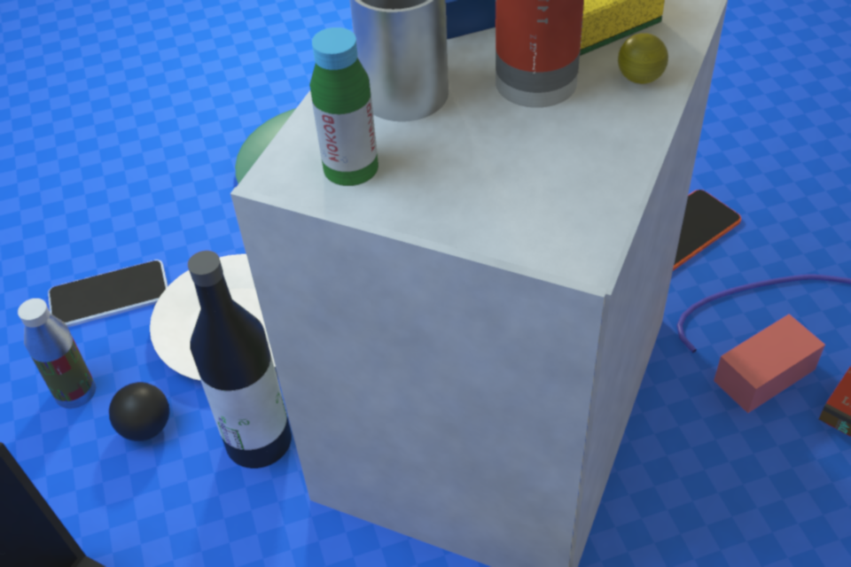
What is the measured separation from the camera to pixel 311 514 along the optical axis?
1108mm

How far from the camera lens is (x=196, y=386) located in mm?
1226

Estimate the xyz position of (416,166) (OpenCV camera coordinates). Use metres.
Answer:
(-0.007, -0.088, 0.782)

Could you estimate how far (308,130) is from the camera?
81.5 centimetres

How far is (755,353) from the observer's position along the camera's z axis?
45.76 inches

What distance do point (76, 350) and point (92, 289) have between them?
0.170m

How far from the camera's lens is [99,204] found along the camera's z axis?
56.69 inches

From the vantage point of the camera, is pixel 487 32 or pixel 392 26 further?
pixel 487 32

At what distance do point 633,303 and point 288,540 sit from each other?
47.0cm

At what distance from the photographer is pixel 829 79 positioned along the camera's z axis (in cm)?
154.7

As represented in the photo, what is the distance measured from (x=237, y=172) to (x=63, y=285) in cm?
28.1

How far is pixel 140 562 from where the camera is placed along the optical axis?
108.0cm

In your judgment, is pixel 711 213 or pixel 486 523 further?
pixel 711 213

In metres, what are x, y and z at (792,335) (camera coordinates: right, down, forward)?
(0.420, 0.059, 1.177)

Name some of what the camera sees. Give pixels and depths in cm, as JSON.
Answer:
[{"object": "bottle", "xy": [342, 109], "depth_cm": 71.6}]

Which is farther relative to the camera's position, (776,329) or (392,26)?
(776,329)

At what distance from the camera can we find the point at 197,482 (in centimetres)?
114.0

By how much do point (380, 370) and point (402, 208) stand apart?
0.570ft
